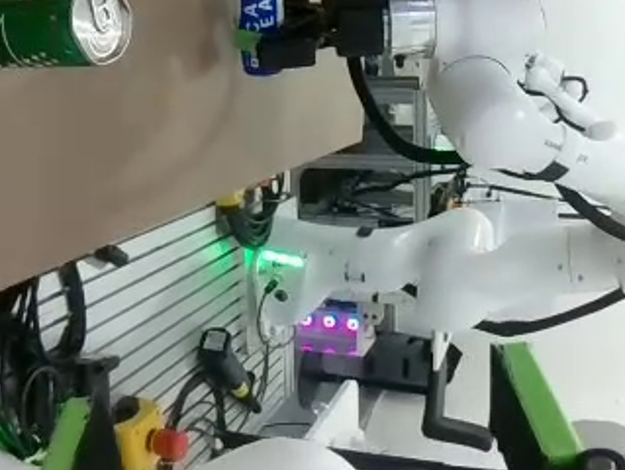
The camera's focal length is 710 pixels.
[request] What depth does the camera see the spot at pixel <251, 335> at?
[reply] 47.8 in
[request] What depth does the camera see the spot at pixel <430, 388> at?
[reply] 142.8 in
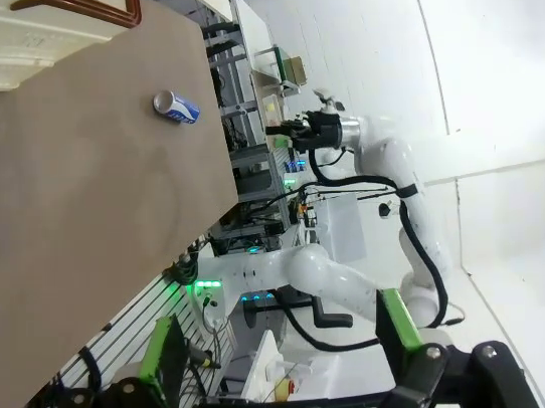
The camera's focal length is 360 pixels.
[request] What depth does the camera see the spot at pixel <114, 241> at?
[reply] 21.2 in
[request] What depth does the camera see the spot at pixel <397, 79> at?
[reply] 159.3 in
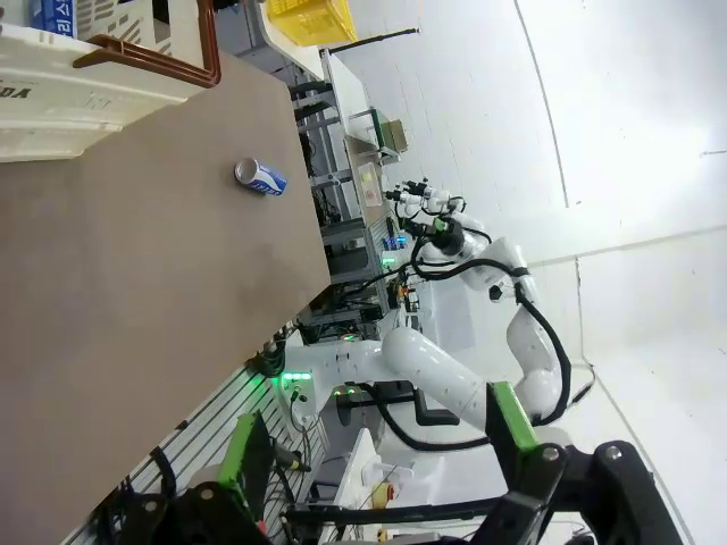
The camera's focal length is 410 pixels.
[request] What depth does the camera see the spot at pixel <596, 219> at?
[reply] 155.8 in
[request] What depth does the camera see the spot at pixel <326, 501> at?
[reply] 41.7 in
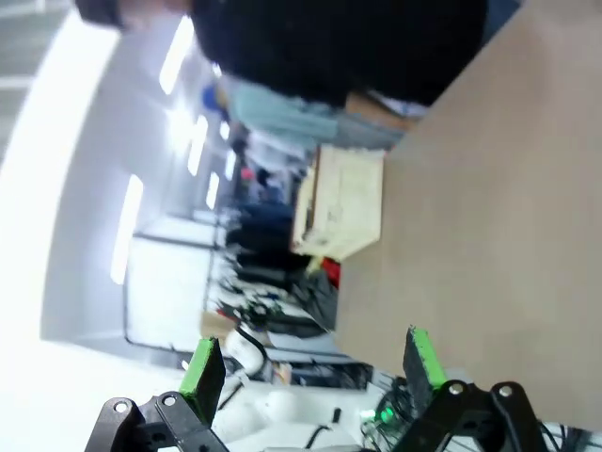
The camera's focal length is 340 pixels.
[request] What depth does the camera see the spot at pixel <598, 165> at?
[reply] 11.1 in
[request] What depth does the camera see the spot at pixel <134, 205> at?
[reply] 101.5 in
